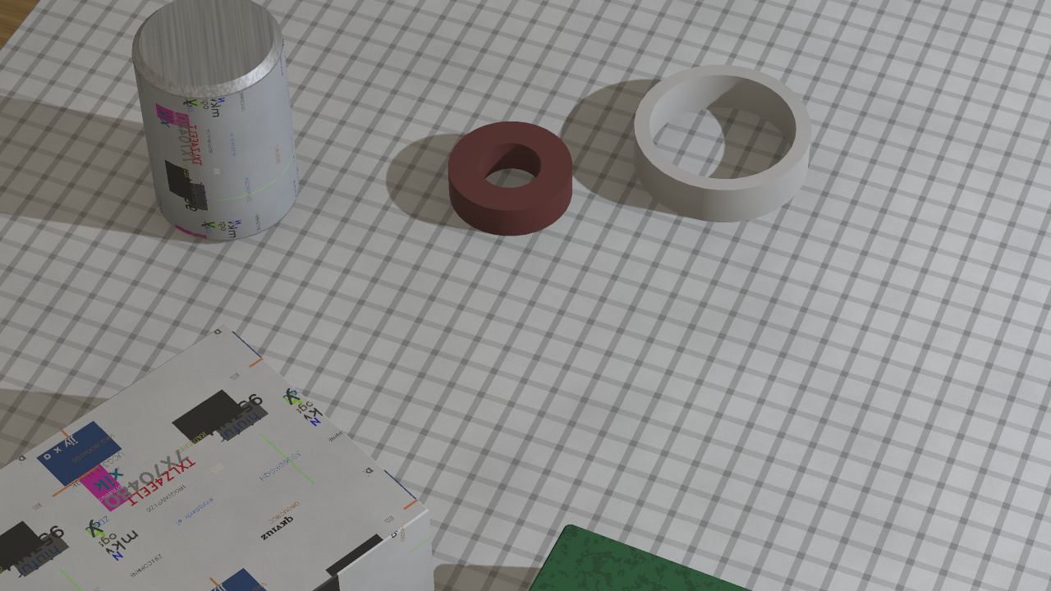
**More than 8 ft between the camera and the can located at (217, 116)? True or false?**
False.

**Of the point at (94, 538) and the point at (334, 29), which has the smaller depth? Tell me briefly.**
The closer one is the point at (94, 538).

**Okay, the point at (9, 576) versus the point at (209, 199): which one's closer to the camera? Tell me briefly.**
It's the point at (9, 576).

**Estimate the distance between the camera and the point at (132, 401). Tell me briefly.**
Depth: 4.0 ft.

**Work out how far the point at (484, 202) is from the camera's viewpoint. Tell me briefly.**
4.4 ft, roughly.

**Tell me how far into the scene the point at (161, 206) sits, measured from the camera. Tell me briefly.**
Its depth is about 4.5 ft.

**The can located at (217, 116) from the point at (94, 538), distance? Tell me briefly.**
Approximately 0.8 ft.

